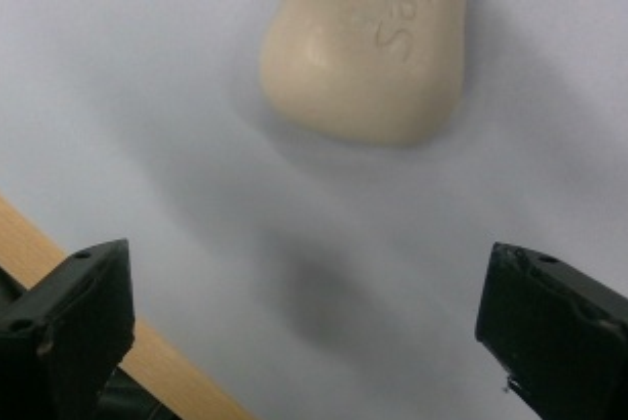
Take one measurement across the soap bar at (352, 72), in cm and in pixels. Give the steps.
Actual span ~ 4.9 cm
Opposite edges: (260, 72), (461, 72)
Span in pixels = 461 - 260 = 201 px
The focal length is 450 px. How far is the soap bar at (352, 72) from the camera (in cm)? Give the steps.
Distance from the camera = focal length * actual span / span in pixels = 450 * 4.9 / 201 = 11.0 cm
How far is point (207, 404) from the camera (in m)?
0.175
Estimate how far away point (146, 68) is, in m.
0.135
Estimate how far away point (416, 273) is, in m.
0.145
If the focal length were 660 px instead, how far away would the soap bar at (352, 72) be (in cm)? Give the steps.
Distance from the camera = focal length * actual span / span in pixels = 660 * 4.9 / 201 = 16.1 cm
